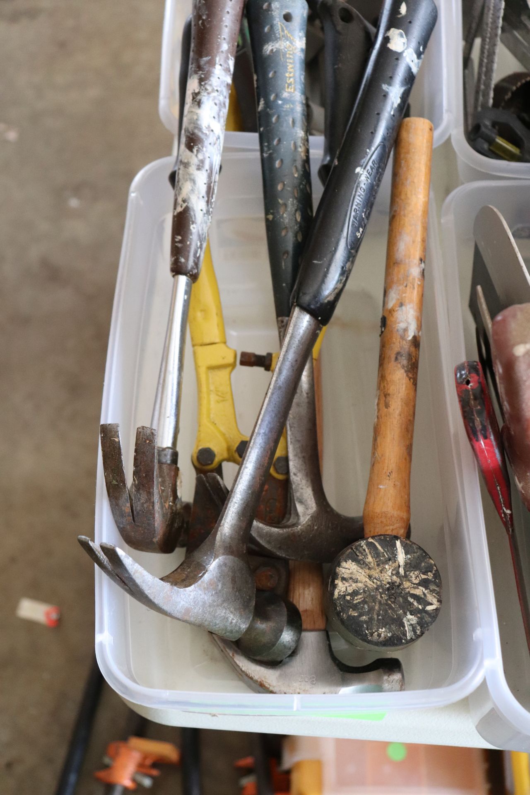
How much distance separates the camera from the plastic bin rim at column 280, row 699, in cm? Approx. 54.3 cm.
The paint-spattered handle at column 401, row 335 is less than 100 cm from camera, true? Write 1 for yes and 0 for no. 1
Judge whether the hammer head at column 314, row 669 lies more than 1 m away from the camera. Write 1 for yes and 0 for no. 0
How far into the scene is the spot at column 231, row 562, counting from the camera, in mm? Approx. 550 mm.
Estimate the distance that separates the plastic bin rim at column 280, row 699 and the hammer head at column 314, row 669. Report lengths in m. Approx. 0.043 m.
